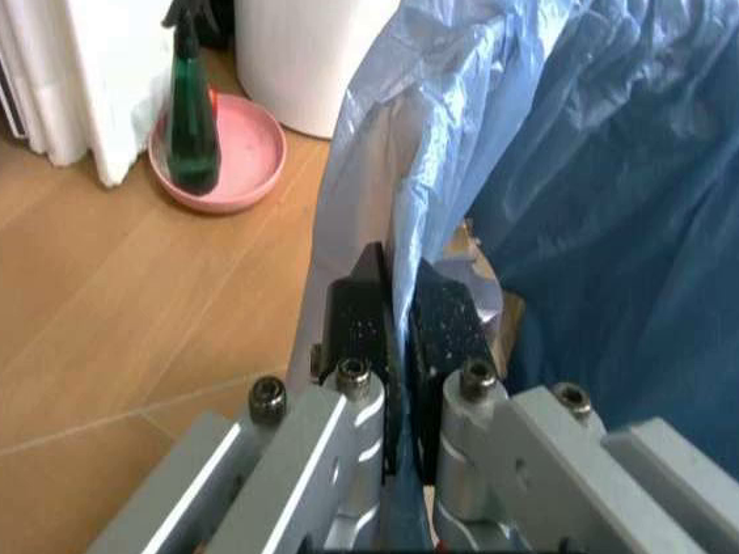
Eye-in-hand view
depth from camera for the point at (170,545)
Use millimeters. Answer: About 65mm.
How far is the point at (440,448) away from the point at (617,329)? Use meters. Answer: About 0.206m.
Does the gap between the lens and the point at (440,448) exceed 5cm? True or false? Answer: True.
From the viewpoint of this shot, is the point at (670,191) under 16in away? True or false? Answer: True.
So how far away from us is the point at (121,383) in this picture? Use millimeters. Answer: About 486mm.
